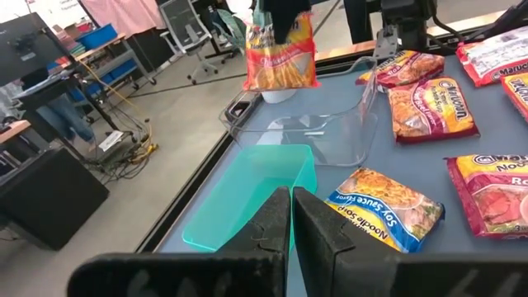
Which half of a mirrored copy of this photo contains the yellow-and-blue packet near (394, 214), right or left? left
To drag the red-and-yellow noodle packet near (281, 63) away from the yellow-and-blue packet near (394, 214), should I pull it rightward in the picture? no
